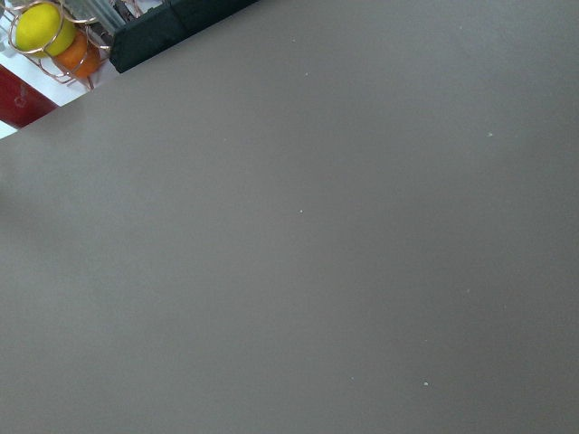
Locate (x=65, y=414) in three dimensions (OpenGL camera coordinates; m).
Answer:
(-0.239, -0.208, -0.447)

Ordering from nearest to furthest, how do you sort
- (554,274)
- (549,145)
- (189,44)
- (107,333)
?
1. (554,274)
2. (549,145)
3. (107,333)
4. (189,44)

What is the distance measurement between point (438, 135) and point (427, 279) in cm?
15.6

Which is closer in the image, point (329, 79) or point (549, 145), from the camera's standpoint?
point (549, 145)

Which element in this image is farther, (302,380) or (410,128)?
(410,128)

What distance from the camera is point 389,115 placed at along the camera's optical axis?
46.7 centimetres

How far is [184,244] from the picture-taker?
472mm

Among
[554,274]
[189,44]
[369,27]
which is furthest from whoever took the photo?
[189,44]

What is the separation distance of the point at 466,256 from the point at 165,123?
0.374 meters

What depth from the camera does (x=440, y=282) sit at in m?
0.412

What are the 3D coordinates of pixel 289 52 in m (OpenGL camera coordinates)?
(0.000, 0.202, -0.509)

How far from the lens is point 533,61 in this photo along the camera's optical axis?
1.483 feet

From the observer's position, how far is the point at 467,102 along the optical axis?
454mm

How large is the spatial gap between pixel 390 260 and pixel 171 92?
33.4cm

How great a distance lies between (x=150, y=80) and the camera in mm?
534

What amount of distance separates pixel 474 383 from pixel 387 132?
26.5 cm

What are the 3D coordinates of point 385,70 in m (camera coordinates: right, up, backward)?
(0.110, 0.171, -0.481)

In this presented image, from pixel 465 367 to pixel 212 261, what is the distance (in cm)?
27.3

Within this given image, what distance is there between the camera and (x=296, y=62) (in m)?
0.504

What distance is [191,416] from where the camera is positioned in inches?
16.67

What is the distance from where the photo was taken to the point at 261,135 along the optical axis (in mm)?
488

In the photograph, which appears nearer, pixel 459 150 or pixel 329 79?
pixel 459 150

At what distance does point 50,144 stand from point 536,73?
0.579 m
